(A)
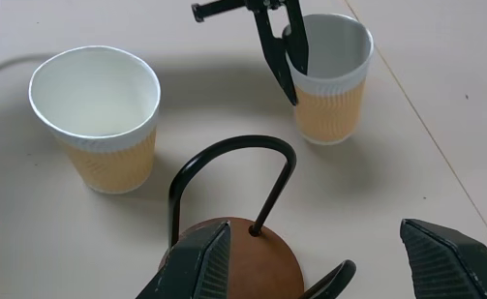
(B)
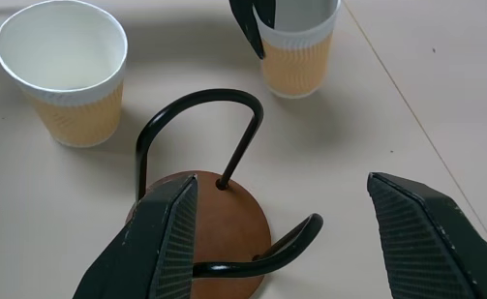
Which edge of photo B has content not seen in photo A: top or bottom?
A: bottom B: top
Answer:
A: bottom
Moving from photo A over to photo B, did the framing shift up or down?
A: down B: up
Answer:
A: down
